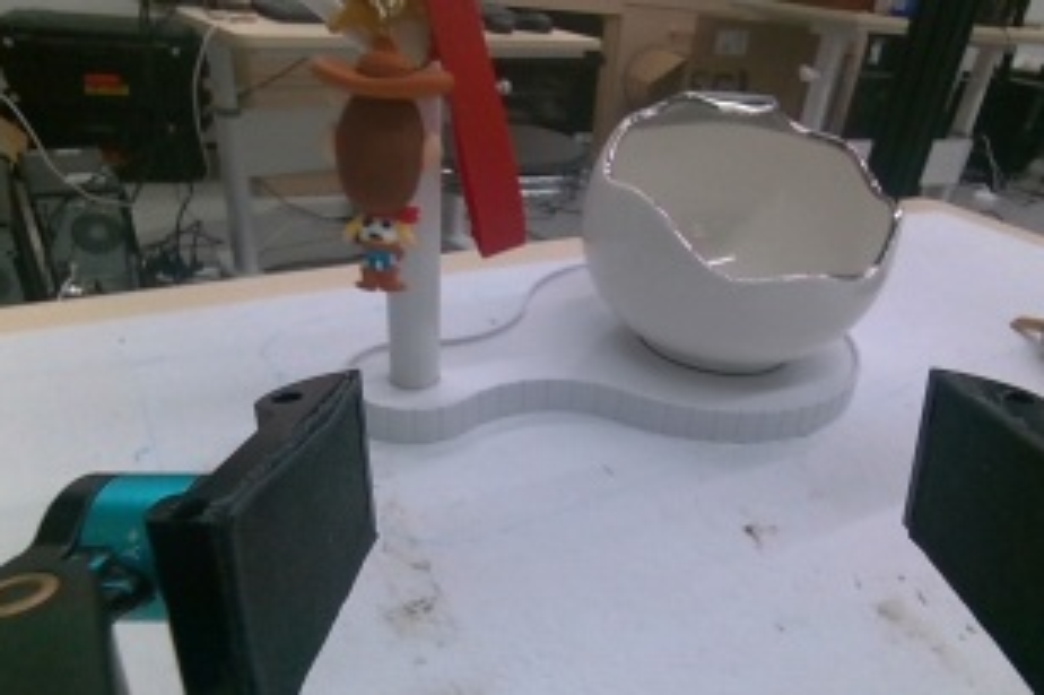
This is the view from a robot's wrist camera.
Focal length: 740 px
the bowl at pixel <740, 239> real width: 0.127m
